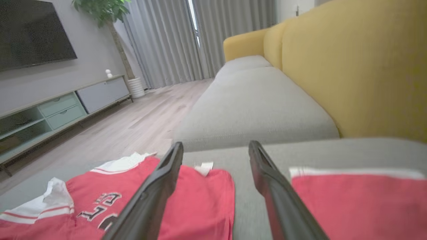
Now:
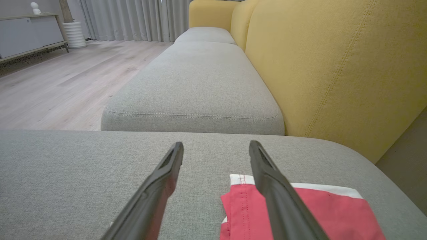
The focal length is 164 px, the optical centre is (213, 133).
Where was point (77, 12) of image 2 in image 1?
[137, 70]
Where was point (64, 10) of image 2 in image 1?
[127, 70]
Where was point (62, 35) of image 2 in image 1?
[128, 89]
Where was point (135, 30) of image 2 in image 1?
[180, 74]
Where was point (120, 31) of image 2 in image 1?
[169, 78]
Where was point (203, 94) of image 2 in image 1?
[250, 114]
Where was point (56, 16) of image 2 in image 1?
[123, 76]
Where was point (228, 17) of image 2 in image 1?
[259, 44]
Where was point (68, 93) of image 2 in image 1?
[137, 133]
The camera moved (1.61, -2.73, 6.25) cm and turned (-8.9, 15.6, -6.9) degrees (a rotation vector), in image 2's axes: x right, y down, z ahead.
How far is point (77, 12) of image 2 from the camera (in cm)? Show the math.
Same point in image 1: (137, 70)
Lens distortion: too large to triangulate
Estimated depth ≈ 270.1 cm
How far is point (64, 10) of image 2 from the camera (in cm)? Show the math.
Same point in image 1: (127, 70)
Lens distortion: too large to triangulate
Estimated depth ≈ 224.8 cm
